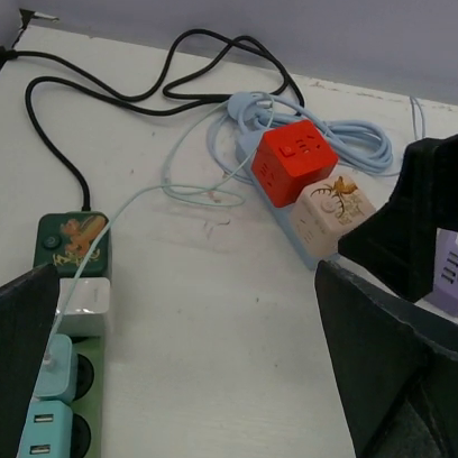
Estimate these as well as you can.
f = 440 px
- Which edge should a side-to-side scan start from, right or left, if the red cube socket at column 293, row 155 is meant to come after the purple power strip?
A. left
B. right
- B.
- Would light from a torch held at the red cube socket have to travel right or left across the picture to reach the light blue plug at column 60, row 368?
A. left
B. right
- A.
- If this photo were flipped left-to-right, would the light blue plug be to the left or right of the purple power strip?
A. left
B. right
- B.
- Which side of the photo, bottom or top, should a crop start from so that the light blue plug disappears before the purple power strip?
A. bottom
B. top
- A.
